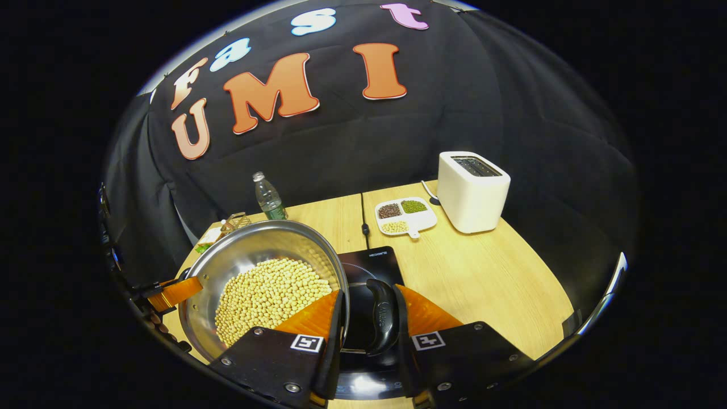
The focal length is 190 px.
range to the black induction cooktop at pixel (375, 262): 311 millimetres
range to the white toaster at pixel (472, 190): 312 millimetres
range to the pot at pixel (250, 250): 244 millimetres
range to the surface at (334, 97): 522 millimetres
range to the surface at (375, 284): 131 millimetres
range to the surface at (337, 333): 75 millimetres
